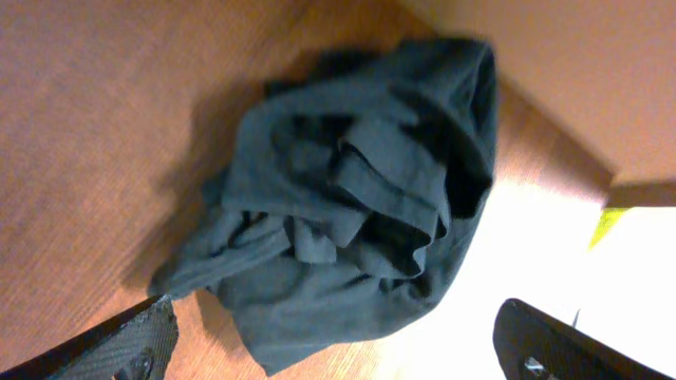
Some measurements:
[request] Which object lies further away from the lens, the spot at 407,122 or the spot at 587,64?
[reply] the spot at 587,64
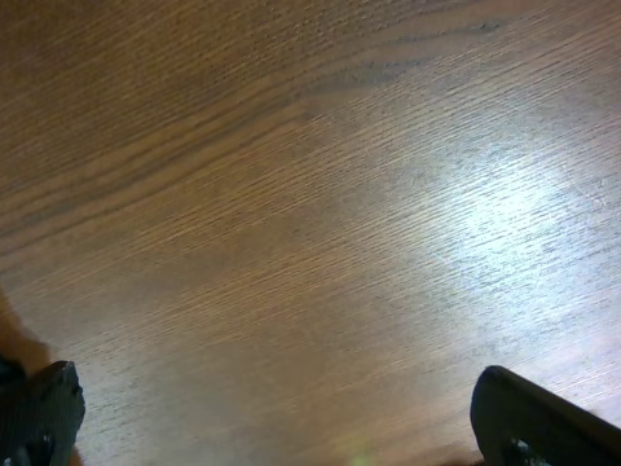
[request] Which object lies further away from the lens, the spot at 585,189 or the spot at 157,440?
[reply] the spot at 157,440
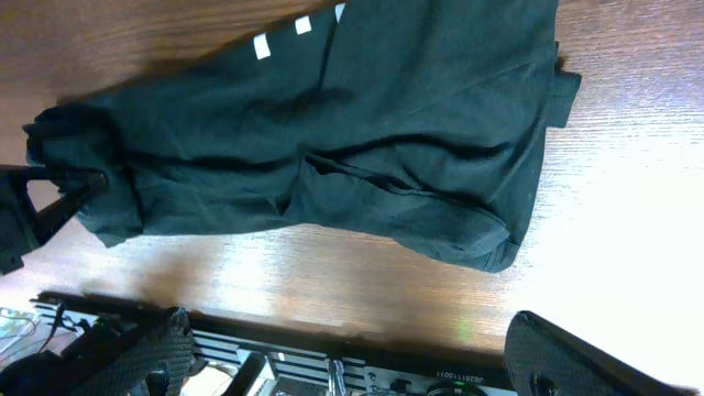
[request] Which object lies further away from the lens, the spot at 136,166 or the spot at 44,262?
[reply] the spot at 44,262
